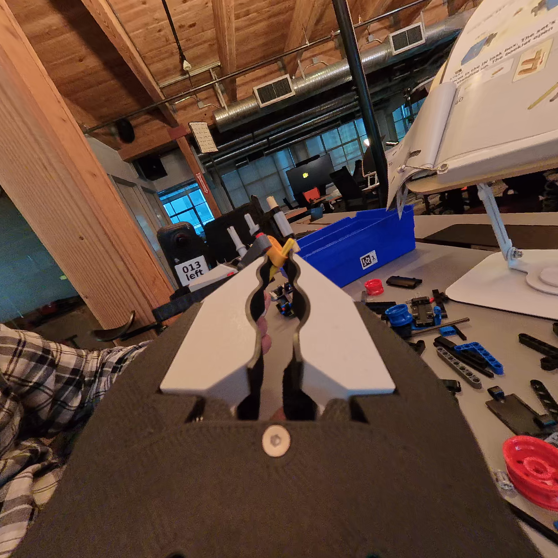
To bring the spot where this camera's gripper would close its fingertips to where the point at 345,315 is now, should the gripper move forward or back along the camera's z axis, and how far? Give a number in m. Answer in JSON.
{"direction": "back", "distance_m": 0.064}

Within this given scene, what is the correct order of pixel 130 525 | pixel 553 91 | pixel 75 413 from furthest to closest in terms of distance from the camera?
pixel 75 413 > pixel 553 91 > pixel 130 525

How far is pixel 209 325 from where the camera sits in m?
0.08

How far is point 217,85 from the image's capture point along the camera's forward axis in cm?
402.5

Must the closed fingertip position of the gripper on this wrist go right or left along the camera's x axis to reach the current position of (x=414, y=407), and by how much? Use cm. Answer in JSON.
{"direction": "right", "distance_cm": 3.4}

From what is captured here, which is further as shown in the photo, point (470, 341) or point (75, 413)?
point (75, 413)

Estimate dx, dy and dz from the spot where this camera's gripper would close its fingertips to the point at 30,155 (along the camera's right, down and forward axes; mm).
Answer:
(-597, -283, 410)

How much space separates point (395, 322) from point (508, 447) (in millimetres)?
177

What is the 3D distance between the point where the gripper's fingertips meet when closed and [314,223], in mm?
1296

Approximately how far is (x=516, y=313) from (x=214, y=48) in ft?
16.39

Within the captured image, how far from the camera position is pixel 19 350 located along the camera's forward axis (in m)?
0.32

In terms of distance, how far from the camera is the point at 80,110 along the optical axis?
3.53 m

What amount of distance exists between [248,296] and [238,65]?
5.62 meters

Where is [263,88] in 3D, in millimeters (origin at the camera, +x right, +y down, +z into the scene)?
(-265, -3320, 4073)

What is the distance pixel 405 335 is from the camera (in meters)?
0.29

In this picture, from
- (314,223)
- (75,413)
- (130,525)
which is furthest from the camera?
(314,223)

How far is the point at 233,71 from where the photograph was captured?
3749mm

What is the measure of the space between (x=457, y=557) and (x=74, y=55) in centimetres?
453.0

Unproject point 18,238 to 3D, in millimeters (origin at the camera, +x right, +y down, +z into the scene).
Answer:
(-2613, -406, 2345)

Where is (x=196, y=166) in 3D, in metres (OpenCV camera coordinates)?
(-1.711, -2.345, 4.862)

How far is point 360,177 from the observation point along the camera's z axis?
159.94 inches

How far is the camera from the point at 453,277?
0.39 metres

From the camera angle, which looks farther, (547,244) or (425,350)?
(547,244)

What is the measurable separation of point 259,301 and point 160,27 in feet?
14.56

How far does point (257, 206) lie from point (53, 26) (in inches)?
130.23

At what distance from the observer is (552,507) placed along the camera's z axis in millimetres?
135
